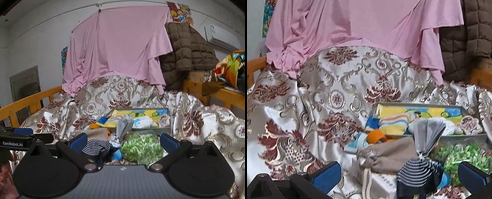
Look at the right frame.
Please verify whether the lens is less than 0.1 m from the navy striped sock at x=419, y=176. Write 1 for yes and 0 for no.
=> 0
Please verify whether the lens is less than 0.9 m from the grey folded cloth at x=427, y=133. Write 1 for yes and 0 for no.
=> 1
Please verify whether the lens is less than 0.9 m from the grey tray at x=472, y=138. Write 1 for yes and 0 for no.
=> 1
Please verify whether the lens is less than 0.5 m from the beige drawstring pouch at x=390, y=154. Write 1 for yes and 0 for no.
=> 1
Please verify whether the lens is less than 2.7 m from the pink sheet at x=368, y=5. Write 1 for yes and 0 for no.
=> 1
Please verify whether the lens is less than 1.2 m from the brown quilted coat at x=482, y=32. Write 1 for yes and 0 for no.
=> 1
